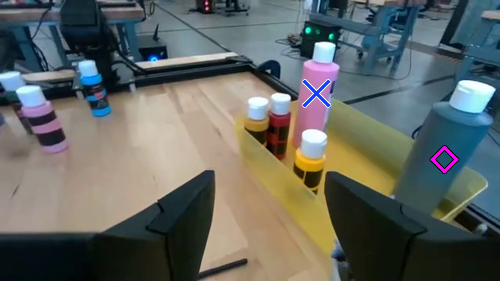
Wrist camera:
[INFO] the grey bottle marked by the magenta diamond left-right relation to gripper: Right
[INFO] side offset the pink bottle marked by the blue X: 8.4 cm right
